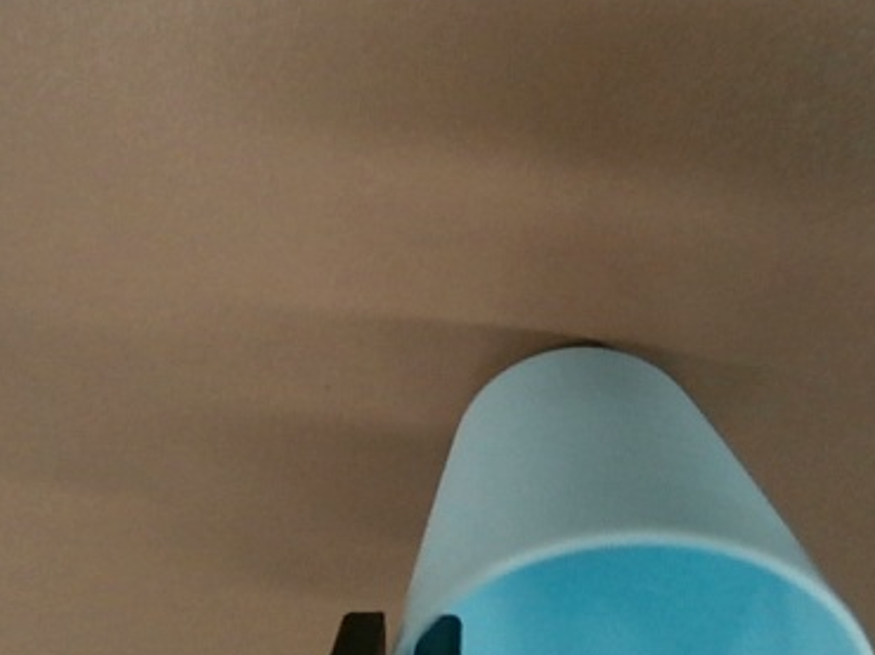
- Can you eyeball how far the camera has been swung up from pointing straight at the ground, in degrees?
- 20 deg.
